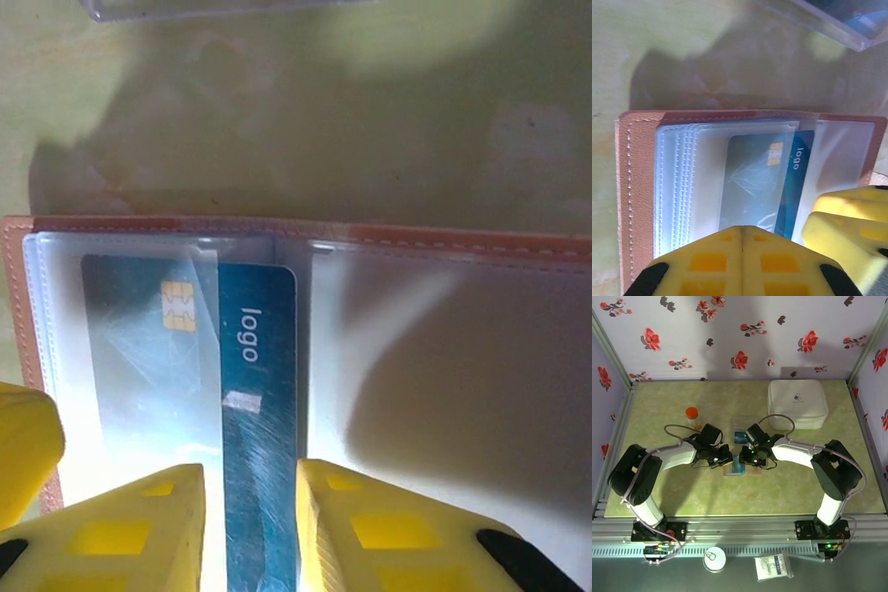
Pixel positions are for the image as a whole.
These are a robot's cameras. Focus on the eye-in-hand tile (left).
Question: So is the teal card at 140,371 left of the fingers, or right of them? Tell me briefly.
Answer: Pretty sure it's left.

Question: Quick one: gripper-relative move to the blue card at 261,358, all three components? Tell me briefly.
Answer: It's 0.1 inches right, 0.8 inches up and 0.6 inches forward.

Question: In the wrist camera, up or down from the end effector centerline, how far is the teal card at 140,371? Tell me briefly.
Answer: Looks like 0.3 inches up.

